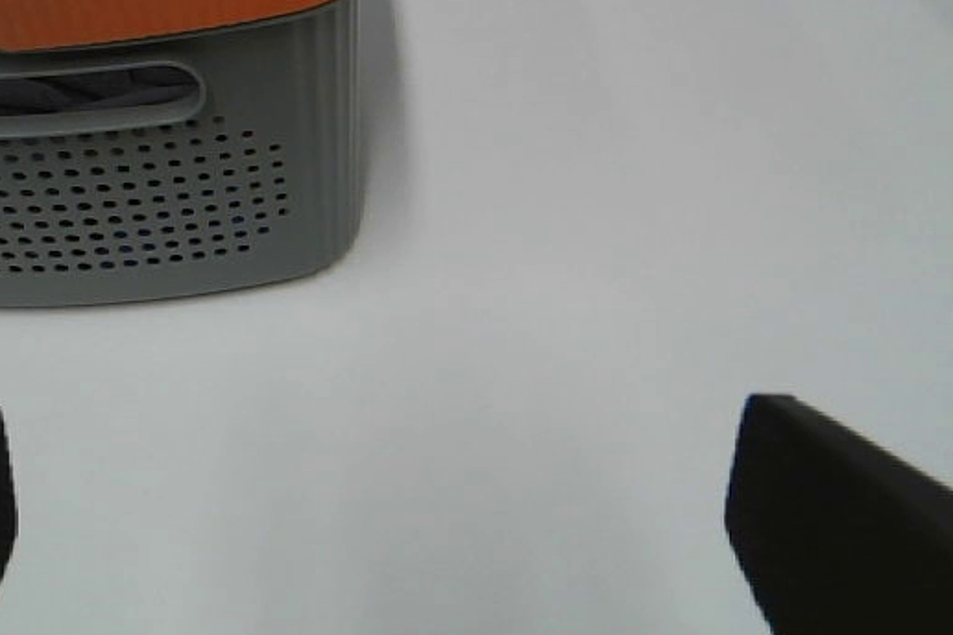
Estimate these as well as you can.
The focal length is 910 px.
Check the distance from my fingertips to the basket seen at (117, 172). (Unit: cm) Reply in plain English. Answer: 27 cm.
